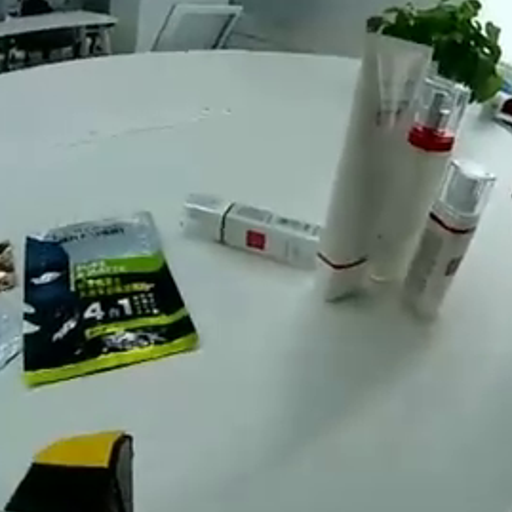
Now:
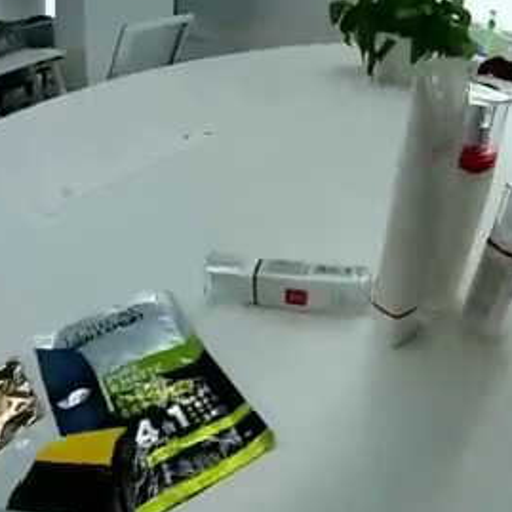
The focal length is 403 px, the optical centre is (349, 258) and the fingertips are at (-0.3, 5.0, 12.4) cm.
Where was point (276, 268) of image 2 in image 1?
[244, 213]
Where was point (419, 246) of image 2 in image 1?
[361, 204]
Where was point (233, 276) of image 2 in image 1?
[206, 214]
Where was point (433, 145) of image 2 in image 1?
[375, 110]
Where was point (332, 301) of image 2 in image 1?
[286, 251]
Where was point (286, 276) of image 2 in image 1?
[250, 220]
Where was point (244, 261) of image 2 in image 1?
[218, 203]
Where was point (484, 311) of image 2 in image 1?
[421, 284]
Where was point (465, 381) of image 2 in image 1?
[395, 344]
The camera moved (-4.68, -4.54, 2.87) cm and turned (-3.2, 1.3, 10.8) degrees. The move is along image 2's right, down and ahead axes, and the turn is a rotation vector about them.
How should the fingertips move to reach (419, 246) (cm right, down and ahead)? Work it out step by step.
Match in image 1: (361, 204)
Lens distortion: small
Corrected for the turn = (361, 204) rotated by (3.2, -1.3, -10.8) degrees = (339, 181)
Disparity in x = 339 - 419 = -80 px
Pixels from centre = 339 - 349 = -10 px
Depth = (focal length × move right - pixels from centre × move ahead) / disparity = (403 × (-4.68) - (-10) × 2.87) / (-80) = (-1886.04 - (-28.7)) / (-80) = -1857.34 / (-80) = 23.2 cm
Right of the camera = (x - centre x) × depth / focal length = (419 - 349) × 23.2 / 403 = 4.0 cm
Down from the camera = (y - centre y) × depth / focal length = (246 - 258) × 23.2 / 403 = -0.7 cm
From the fingertips = (right, down, depth) - fingertips = (4.0, -0.7, 23.2) - (-0.3, 5.0, 12.4) = (4.3, -5.7, 10.8) cm
Between the fingers? no
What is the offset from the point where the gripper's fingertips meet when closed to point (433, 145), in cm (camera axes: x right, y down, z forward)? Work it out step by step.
Match in image 1: (375, 110)
Lens distortion: small
Corrected for the turn = (375, 110) rotated by (3.2, -1.3, -10.8) degrees = (335, 83)
Disparity in x = 335 - 433 = -98 px
Pixels from centre = 335 - 349 = -14 px
Depth = (focal length × move right - pixels from centre × move ahead) / disparity = (403 × (-4.68) - (-14) × 2.87) / (-98) = (-1886.04 - (-40.18)) / (-98) = -1845.86 / (-98) = 18.8 cm
Right of the camera ≈ 4.1 cm
Down from the camera ≈ -5.5 cm
From the fingertips = (right, down, depth) - fingertips = (4.1, -5.5, 18.8) - (-0.3, 5.0, 12.4) = (4.4, -10.5, 6.4) cm
Between the fingers? no
